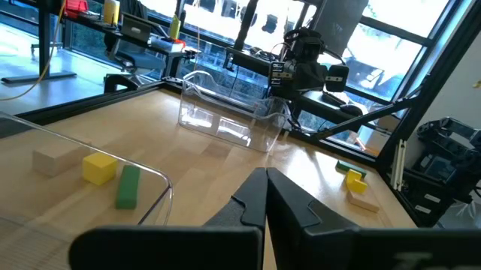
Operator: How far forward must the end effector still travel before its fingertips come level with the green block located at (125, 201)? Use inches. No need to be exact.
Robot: 6 inches
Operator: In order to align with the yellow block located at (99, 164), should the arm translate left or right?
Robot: left
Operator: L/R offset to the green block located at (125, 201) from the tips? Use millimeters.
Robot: left by 159 millimeters
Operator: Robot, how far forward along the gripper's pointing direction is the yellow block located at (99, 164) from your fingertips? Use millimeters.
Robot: 199 millimeters
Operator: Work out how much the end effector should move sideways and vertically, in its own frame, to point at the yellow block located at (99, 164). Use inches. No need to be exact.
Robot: left by 8 inches, then down by 4 inches
